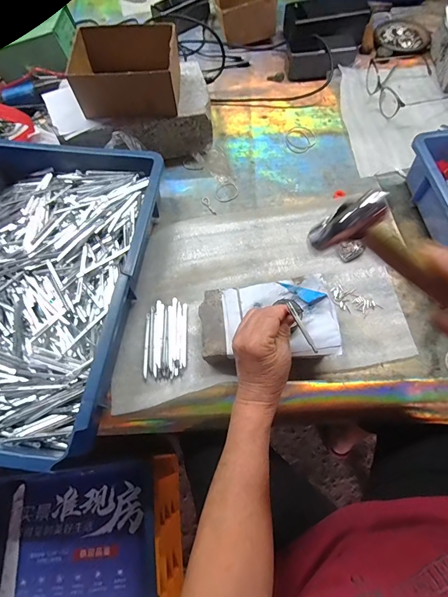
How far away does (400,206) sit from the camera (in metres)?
0.529

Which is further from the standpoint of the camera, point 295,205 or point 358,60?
point 358,60

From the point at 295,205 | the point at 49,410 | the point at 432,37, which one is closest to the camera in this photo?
the point at 49,410

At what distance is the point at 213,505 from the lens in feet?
0.993

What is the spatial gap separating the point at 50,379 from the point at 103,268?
15.5cm

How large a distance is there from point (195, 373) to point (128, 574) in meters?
0.391

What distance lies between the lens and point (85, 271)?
444mm

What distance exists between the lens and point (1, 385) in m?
0.392

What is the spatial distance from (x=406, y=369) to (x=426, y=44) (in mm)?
666

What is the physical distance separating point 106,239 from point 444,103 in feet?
2.029

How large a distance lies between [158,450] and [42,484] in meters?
0.214

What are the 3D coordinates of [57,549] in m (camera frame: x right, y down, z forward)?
(-0.282, 0.426, 0.560)

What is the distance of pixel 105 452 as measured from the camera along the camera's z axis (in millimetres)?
604

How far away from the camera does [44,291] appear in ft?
1.448

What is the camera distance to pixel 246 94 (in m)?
0.638

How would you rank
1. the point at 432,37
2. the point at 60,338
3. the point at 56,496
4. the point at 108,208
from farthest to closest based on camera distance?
the point at 432,37 → the point at 56,496 → the point at 108,208 → the point at 60,338

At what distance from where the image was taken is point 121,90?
0.467m

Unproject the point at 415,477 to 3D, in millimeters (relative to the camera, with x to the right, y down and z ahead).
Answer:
(257, 240, 443)

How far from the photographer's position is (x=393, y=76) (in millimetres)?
638

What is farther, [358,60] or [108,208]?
[358,60]

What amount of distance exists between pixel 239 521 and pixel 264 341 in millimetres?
159

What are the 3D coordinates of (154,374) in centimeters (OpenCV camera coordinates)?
(-8.9, 9.7, 42.4)

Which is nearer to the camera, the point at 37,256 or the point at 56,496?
the point at 37,256
